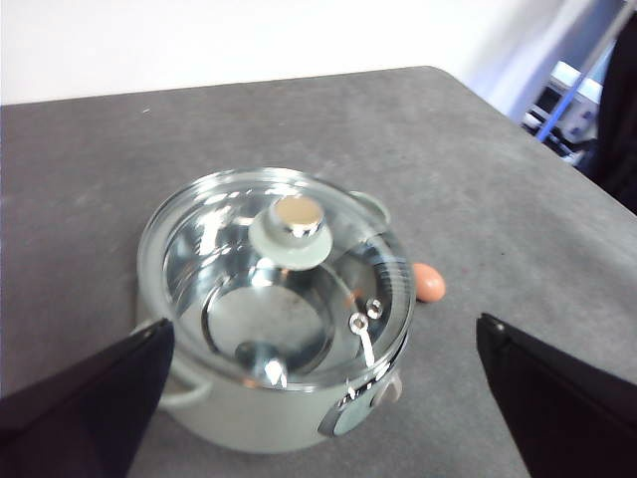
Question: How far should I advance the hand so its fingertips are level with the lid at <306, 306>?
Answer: ~33.9cm.

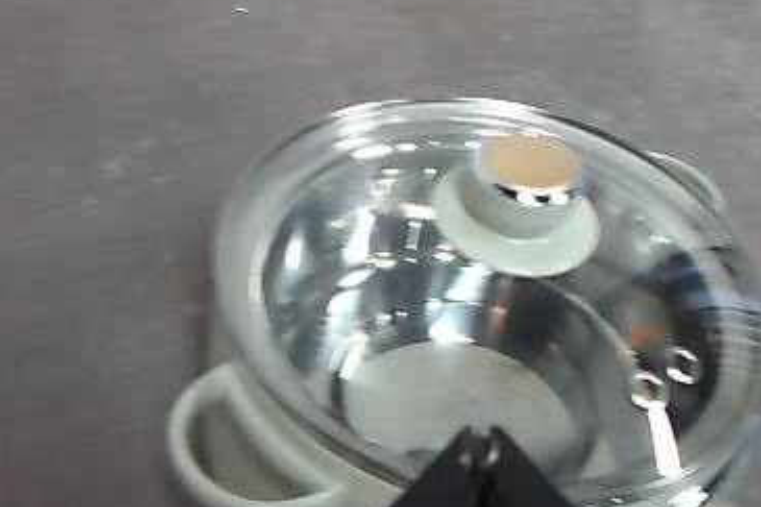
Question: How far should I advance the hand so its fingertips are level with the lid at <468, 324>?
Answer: ~36.8cm.

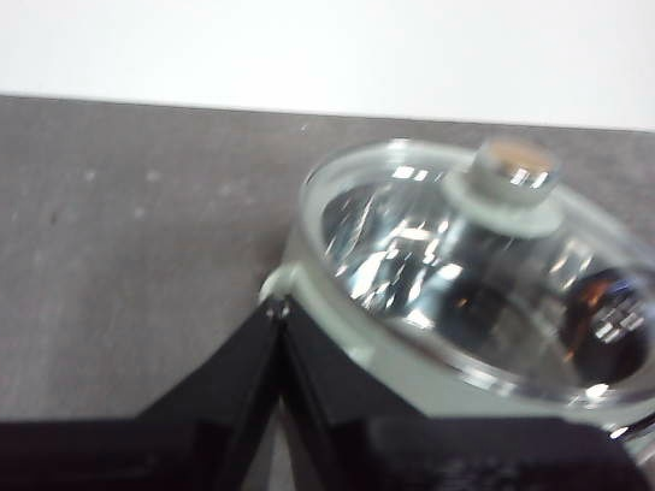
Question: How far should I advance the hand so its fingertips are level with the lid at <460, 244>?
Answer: ~27.8cm.

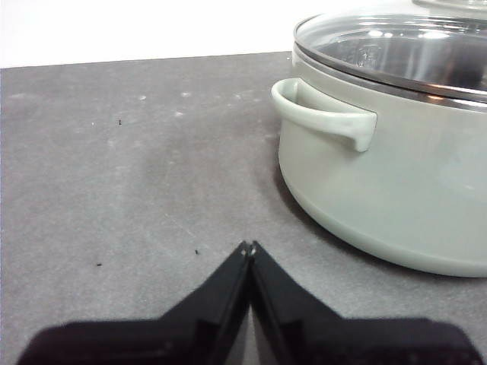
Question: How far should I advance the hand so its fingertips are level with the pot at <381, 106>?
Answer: ~7.4cm.

